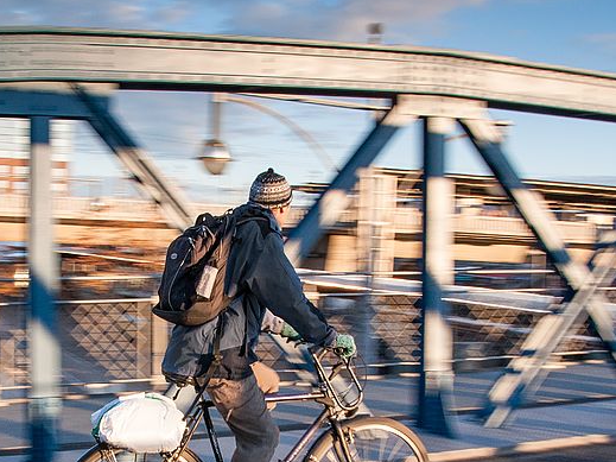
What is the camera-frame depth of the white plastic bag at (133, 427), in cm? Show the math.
Edge pixels: (91, 426), (185, 421)
True span parallel to the image plane ≈ 39.0 cm
Span in pixels = √((185 - 91)² + (426 - 421)²) = 94 px
Focal length ≈ 1150 px
Depth = focal length · true span / span in pixels = 1150 · 39.0 / 94 = 477.1 cm
